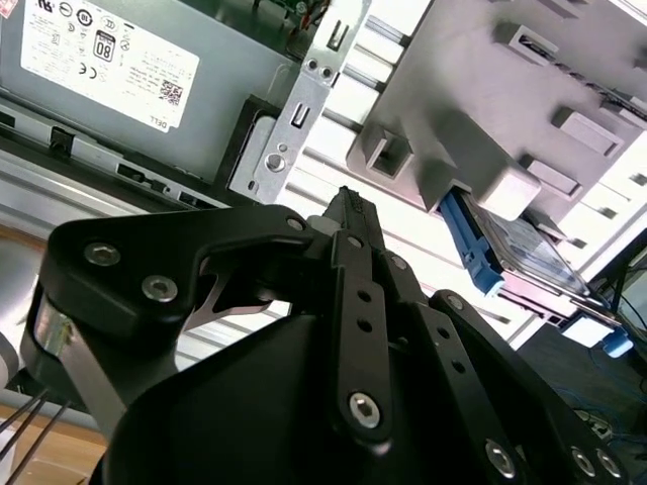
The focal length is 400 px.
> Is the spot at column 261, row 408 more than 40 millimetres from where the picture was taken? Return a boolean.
True
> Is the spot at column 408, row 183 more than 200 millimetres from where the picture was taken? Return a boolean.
True
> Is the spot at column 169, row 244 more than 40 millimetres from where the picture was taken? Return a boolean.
True
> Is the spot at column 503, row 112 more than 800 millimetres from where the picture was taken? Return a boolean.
False
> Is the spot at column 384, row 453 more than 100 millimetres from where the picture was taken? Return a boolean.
False
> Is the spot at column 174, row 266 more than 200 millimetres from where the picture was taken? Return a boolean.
False
